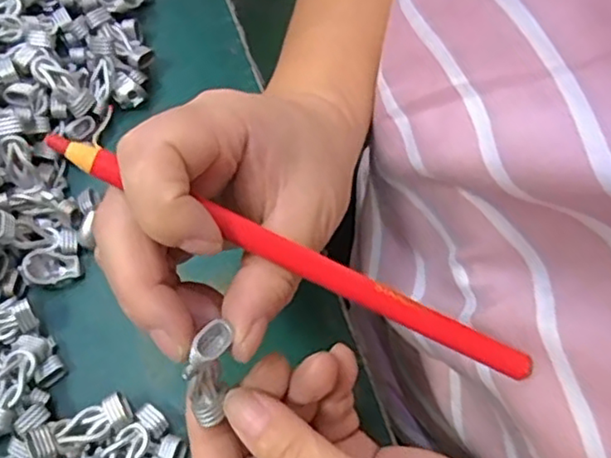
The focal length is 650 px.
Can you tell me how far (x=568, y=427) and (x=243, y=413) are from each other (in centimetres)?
10.2

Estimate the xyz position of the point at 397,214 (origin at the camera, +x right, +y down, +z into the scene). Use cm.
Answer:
(4.1, -0.7, 31.0)

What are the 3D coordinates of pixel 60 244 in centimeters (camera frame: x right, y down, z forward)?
(-12.6, 0.8, 32.0)

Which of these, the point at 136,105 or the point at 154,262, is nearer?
the point at 154,262

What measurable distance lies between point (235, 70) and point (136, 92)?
0.06 metres

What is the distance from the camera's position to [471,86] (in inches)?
9.66

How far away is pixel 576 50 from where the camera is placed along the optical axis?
0.703 feet

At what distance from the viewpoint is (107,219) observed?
196 mm

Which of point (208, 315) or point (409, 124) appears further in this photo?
point (409, 124)

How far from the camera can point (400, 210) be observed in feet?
1.01

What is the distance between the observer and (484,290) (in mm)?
256

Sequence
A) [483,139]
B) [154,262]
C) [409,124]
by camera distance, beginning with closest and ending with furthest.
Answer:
[154,262]
[483,139]
[409,124]

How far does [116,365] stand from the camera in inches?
11.98

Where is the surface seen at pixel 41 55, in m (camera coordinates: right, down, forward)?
(-0.140, -0.092, 0.328)

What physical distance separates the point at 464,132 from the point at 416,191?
0.04 m

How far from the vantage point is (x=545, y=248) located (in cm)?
23.7

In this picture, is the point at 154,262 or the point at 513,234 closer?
the point at 154,262

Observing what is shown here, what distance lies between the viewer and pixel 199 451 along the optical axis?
0.753ft

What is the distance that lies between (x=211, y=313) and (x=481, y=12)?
0.459ft

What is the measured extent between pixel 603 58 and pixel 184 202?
0.13 m

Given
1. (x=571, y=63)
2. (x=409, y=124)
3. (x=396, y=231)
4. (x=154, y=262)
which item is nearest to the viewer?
(x=154, y=262)

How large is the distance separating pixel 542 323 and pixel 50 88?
0.26 meters

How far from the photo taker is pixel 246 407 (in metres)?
0.22
